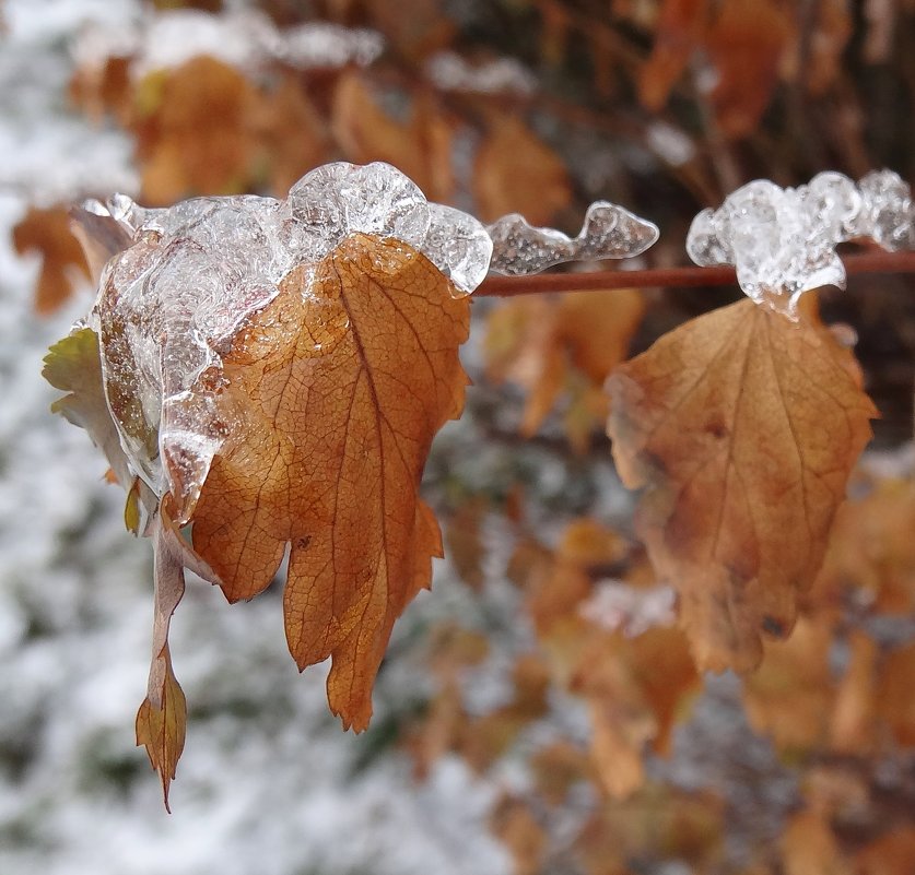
Input: how about the shriveled leaf fragment @ column 338, row 452, is it farther than 7.6 centimeters from the camera
(a) Yes (b) No
Output: a
Input: Distance from camera to the icy crust @ column 227, row 287: does it exceed 8 centimeters?
(a) No (b) Yes
Output: b
Input: What's the camera depth reading for the surface at column 810, row 440?
(a) 24.6 centimeters (b) 14.0 centimeters
Output: b
Input: In terms of depth, which comes first from the camera: the surface at column 311, row 594 or the surface at column 740, row 612?
(a) the surface at column 740, row 612 (b) the surface at column 311, row 594
Output: b
